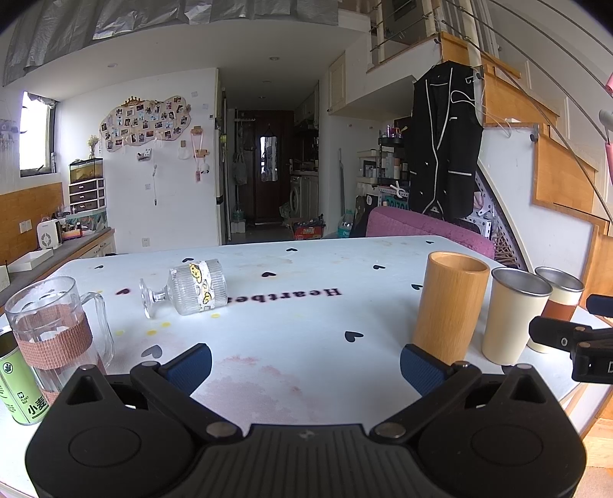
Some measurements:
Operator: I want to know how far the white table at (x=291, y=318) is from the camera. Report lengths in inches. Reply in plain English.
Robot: Close to 15.8 inches.
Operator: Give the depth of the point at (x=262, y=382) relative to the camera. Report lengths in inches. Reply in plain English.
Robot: About 10.9 inches.
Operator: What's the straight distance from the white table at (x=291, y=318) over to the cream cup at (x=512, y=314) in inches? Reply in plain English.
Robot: About 11.4 inches, straight-line.
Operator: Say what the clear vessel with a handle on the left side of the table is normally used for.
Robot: Holding or pouring drinks
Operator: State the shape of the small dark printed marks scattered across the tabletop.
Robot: Heart-shaped
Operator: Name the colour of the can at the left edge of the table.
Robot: The can is green.
